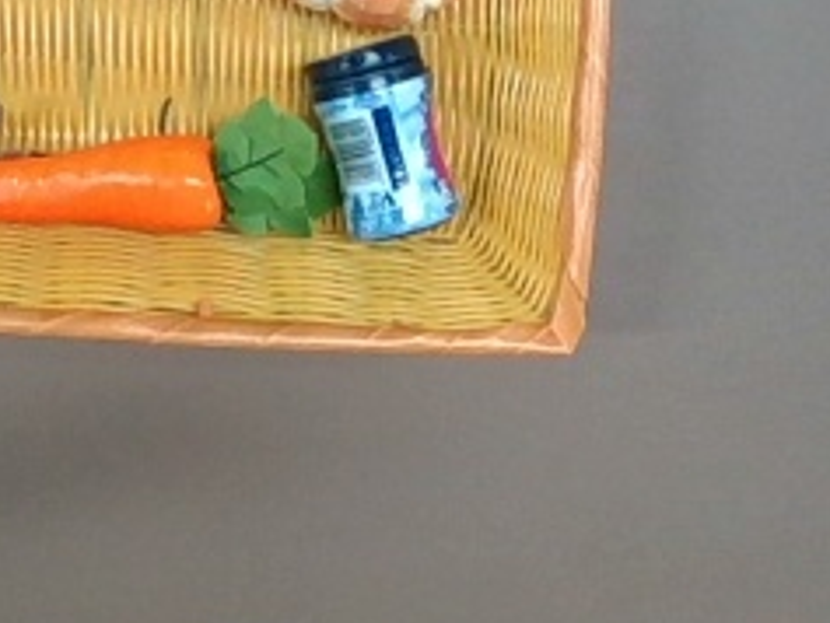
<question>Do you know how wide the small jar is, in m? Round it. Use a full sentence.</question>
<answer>To grasp the small jar, the gripper must open about 0.04 m.</answer>
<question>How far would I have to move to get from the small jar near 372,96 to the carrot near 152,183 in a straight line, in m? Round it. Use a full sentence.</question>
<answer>From the small jar near 372,96 to the carrot near 152,183 it is 0.10 m.</answer>
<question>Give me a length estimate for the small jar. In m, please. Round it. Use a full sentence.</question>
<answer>The maximum extent of the small jar is roughly 0.08 m.</answer>
